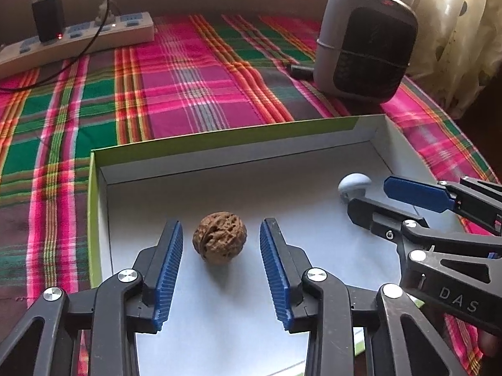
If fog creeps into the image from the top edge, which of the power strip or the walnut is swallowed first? the power strip
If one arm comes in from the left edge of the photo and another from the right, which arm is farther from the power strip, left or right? right
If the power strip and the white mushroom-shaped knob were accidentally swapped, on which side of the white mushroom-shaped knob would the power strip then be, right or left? right
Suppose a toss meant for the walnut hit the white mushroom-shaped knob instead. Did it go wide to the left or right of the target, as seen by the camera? right
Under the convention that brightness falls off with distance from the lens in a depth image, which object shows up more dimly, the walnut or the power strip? the power strip
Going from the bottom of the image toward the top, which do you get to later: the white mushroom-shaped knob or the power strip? the power strip
